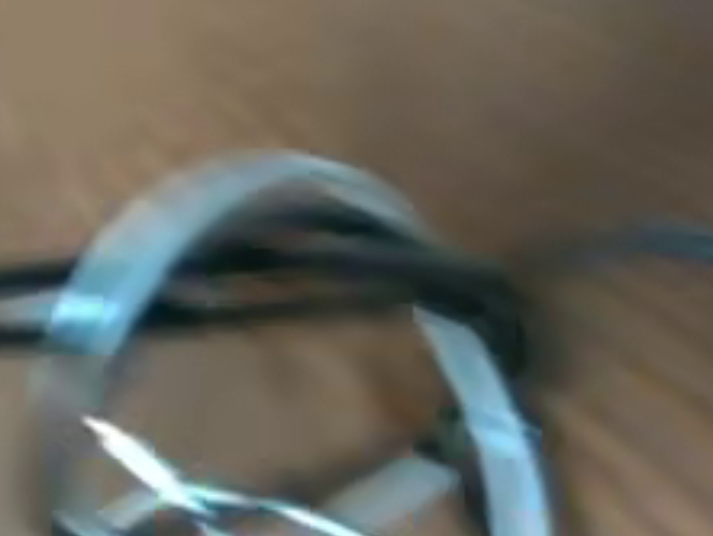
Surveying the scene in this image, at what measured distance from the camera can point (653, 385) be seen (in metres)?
0.275

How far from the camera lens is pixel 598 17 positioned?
0.328 metres

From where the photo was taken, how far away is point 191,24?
1.350 ft

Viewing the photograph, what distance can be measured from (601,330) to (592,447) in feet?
0.100

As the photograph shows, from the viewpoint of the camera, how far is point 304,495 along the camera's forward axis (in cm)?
30.3

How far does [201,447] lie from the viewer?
32.6cm

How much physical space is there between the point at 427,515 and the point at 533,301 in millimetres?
63

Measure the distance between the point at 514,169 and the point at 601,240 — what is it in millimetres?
35

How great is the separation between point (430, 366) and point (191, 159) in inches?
5.09

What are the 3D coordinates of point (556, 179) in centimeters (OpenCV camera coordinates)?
(5.2, -2.3, 31.2)

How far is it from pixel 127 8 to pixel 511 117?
7.30 inches

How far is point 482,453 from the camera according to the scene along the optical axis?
28.6 centimetres

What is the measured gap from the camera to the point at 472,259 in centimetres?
31.1

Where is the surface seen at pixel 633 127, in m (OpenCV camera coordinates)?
(0.070, -0.036, 0.308)

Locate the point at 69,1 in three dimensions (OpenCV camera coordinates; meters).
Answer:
(-0.126, -0.118, 0.458)

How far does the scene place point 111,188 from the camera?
1.297 ft

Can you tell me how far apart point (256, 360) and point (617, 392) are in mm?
107

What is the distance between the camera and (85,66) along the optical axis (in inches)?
17.10
